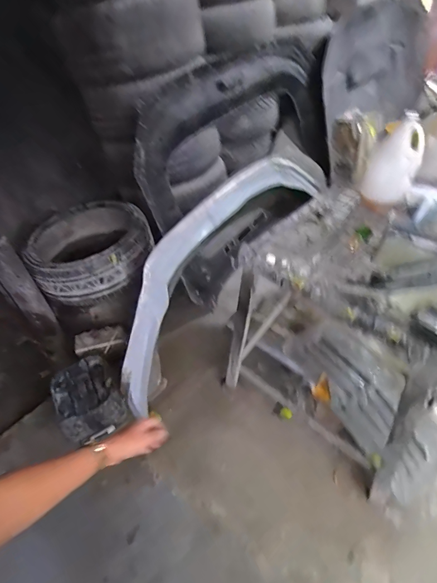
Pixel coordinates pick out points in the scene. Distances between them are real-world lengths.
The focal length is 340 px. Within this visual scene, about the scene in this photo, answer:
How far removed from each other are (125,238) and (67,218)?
471 mm

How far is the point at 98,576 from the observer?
1.190m

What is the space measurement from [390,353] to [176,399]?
3.159 feet

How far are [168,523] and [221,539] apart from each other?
21.0 centimetres

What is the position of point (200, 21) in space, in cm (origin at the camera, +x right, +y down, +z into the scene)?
(-9.1, -139.6, 175.5)

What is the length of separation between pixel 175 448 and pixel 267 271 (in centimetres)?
94.2

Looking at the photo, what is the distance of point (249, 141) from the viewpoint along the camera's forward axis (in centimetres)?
256.5

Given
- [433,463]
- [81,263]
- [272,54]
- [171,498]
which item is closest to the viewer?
[433,463]

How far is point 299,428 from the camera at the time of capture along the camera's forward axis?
1.459m

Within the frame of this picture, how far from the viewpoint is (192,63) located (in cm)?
184.5

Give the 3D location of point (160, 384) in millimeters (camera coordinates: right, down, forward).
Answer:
(-280, 453, 1646)

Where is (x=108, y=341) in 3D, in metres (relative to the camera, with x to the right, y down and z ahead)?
(-0.563, 0.255, 1.736)

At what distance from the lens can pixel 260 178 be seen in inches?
72.47

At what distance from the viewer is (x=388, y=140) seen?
1.220 m

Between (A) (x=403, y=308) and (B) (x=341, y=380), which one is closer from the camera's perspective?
(A) (x=403, y=308)

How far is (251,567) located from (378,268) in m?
1.100

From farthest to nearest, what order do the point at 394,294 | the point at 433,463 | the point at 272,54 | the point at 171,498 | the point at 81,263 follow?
the point at 272,54 → the point at 81,263 → the point at 171,498 → the point at 433,463 → the point at 394,294

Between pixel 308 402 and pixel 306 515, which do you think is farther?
pixel 308 402

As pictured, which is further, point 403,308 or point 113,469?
point 113,469

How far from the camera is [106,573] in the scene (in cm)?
119.6

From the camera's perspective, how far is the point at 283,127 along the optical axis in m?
2.600

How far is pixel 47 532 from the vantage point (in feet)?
4.171

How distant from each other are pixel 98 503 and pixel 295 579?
77.6cm
